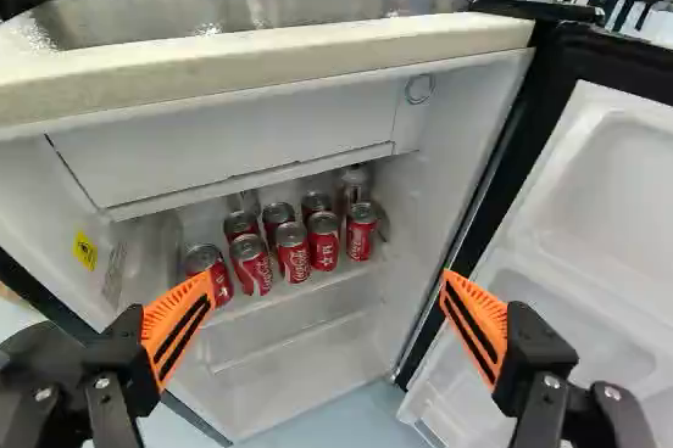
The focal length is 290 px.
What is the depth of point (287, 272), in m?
0.489
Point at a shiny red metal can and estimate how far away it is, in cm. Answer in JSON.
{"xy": [202, 257], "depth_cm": 43.4}
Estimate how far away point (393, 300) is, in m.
0.625
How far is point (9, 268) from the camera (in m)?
0.203
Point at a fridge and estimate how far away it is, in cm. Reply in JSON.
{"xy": [529, 149], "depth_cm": 27.4}
